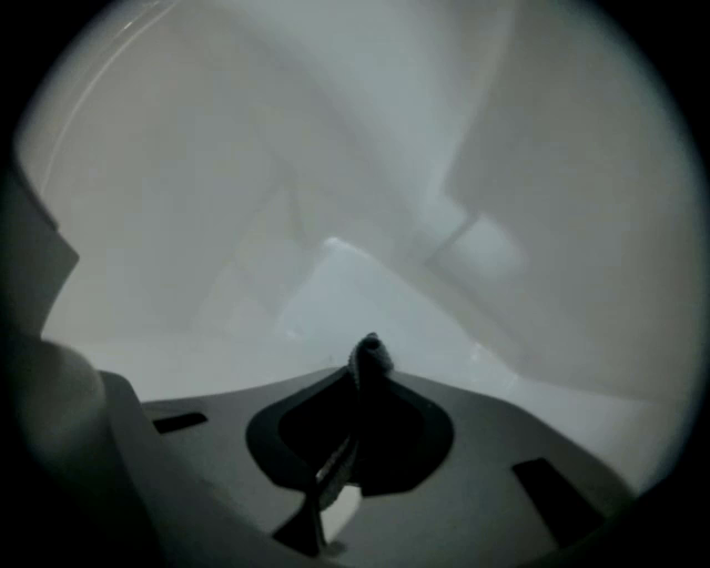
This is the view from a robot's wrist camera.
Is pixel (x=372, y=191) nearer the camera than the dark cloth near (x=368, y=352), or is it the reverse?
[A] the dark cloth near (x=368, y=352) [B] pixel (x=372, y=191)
[A] the dark cloth near (x=368, y=352)
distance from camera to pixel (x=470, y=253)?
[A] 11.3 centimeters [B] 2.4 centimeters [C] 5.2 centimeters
[A] 11.3 centimeters
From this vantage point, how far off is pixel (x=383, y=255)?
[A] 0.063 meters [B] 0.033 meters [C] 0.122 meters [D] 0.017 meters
[C] 0.122 meters
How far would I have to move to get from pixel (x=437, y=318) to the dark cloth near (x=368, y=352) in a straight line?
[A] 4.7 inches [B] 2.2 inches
[B] 2.2 inches
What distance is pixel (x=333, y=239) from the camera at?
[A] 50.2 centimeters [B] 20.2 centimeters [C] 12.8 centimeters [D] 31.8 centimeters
[C] 12.8 centimeters
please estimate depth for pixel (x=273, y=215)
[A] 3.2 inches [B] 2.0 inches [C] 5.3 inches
[C] 5.3 inches
